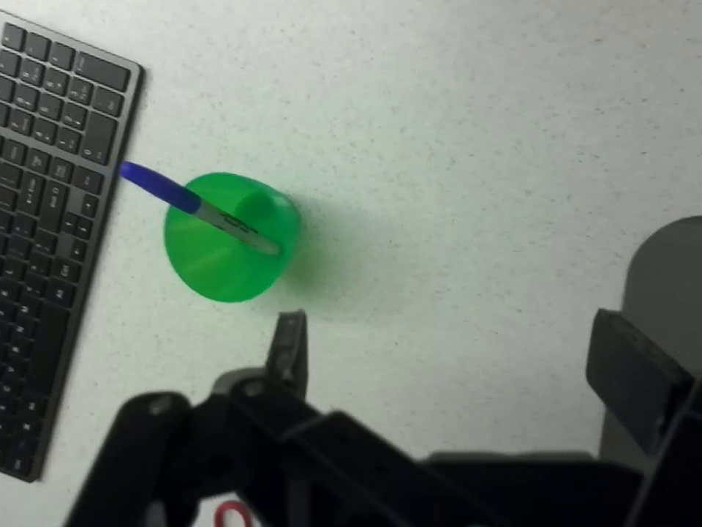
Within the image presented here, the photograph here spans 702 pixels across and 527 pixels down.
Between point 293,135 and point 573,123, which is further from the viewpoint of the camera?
point 293,135

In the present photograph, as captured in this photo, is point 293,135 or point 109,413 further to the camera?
point 109,413

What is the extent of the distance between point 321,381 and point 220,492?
0.300 meters

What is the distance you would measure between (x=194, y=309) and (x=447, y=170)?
8.67 inches

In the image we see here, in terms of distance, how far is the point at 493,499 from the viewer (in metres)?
0.086

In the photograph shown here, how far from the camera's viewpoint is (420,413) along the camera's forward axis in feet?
1.330

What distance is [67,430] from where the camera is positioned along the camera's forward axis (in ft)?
1.521

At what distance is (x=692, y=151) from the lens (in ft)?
1.116

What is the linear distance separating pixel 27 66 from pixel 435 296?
340mm

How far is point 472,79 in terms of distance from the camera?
0.354 m

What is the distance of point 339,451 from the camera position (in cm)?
8.9

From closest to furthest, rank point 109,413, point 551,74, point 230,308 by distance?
1. point 551,74
2. point 230,308
3. point 109,413

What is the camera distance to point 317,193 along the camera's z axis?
0.386 m

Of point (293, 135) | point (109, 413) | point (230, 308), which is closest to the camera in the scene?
point (293, 135)

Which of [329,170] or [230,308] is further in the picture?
[230,308]

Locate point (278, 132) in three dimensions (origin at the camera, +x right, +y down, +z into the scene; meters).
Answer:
(-0.051, -0.094, 0.382)

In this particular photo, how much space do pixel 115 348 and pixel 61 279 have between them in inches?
2.75

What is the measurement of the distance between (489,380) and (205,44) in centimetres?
31.5

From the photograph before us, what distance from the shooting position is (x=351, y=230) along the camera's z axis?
38.7cm

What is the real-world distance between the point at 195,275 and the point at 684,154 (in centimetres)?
31.5

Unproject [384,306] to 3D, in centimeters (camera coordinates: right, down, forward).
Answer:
(2.4, 3.1, 39.3)

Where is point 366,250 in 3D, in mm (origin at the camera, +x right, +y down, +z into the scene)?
(11, -9, 388)

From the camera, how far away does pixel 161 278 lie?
0.420 m
